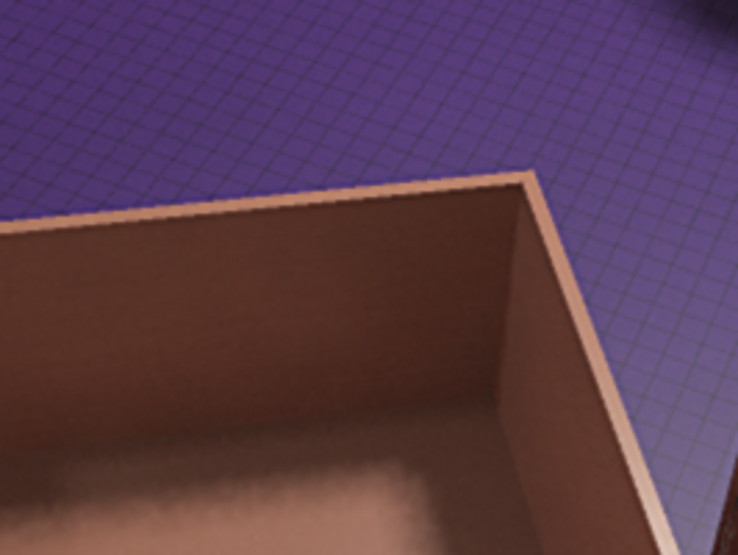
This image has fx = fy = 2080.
Can you tell if point 550,276 is more than 0.9m away from the camera? no
For this image, is point 226,253 less than 1m away from the camera? yes
Could you estimate how far point 714,500 is from the camera (metres)? Tell me briefly. Approximately 0.550m.
Which is nearer to us in this shot, point 575,342 or point 15,98? Answer in a sentence. That would be point 575,342.
How far into the scene is point 584,470, counting from the camera (metres)? Tell me briefly. Somewhere near 0.486m.
